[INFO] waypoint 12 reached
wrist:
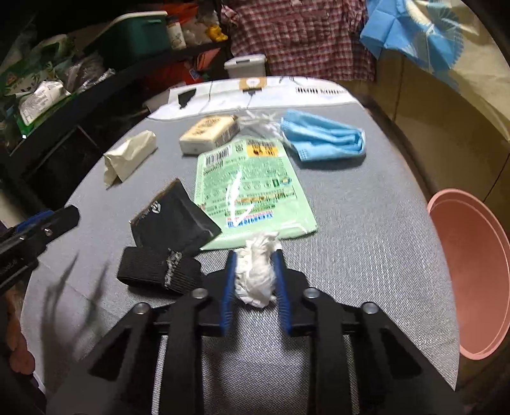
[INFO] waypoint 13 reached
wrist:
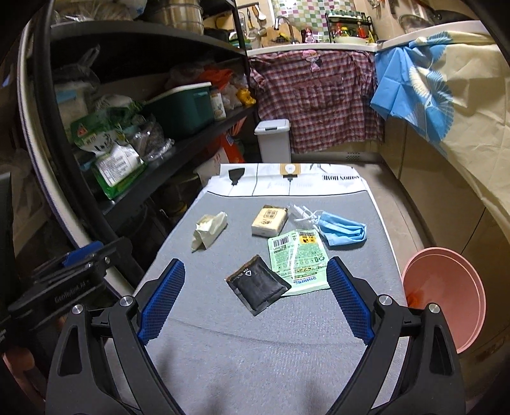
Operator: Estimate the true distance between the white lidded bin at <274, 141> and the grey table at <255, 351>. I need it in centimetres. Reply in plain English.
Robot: The segment joining the white lidded bin at <274, 141> and the grey table at <255, 351> has a length of 100.5cm.
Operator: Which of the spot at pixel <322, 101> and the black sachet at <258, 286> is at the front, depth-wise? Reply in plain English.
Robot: In the depth comparison of the spot at pixel <322, 101> and the black sachet at <258, 286>, the closer one is the black sachet at <258, 286>.
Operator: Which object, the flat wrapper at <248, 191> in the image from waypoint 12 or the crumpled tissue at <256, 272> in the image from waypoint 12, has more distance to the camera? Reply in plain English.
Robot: Of the flat wrapper at <248, 191> in the image from waypoint 12 and the crumpled tissue at <256, 272> in the image from waypoint 12, the one sitting further away is the flat wrapper.
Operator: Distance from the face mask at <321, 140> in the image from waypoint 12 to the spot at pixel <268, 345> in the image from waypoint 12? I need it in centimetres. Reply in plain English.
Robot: The distance of the spot at pixel <268, 345> in the image from waypoint 12 from the face mask at <321, 140> in the image from waypoint 12 is about 18.3cm.
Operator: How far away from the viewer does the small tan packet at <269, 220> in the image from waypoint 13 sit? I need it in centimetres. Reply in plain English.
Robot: The distance between the lens and the small tan packet at <269, 220> in the image from waypoint 13 is 38.0cm.
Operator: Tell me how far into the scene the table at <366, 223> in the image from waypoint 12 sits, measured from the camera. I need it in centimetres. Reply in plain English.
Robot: The distance from the camera to the table at <366, 223> in the image from waypoint 12 is 13.4cm.
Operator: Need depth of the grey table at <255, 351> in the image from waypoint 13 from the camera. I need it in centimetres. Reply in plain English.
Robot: Along the camera's viewing axis, the grey table at <255, 351> in the image from waypoint 13 is 20.5cm out.
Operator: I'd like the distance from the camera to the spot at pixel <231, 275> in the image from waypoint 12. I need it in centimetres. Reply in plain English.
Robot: The camera is separated from the spot at pixel <231, 275> in the image from waypoint 12 by 9.5cm.
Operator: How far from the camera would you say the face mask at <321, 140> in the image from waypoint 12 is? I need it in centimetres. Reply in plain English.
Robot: Along the camera's viewing axis, the face mask at <321, 140> in the image from waypoint 12 is 18.3cm out.
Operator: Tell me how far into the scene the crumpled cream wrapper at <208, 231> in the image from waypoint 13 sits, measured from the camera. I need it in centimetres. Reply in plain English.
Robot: Along the camera's viewing axis, the crumpled cream wrapper at <208, 231> in the image from waypoint 13 is 37.2cm out.
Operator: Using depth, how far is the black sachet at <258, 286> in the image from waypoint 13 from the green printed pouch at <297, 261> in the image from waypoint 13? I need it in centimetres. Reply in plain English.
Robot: The black sachet at <258, 286> in the image from waypoint 13 and the green printed pouch at <297, 261> in the image from waypoint 13 are 7.6cm apart.
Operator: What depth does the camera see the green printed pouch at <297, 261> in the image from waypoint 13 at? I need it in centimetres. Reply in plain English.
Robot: In camera coordinates, the green printed pouch at <297, 261> in the image from waypoint 13 has a depth of 30.9cm.
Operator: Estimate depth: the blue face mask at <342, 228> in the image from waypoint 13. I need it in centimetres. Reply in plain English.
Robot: The blue face mask at <342, 228> in the image from waypoint 13 appears at a camera distance of 32.6cm.
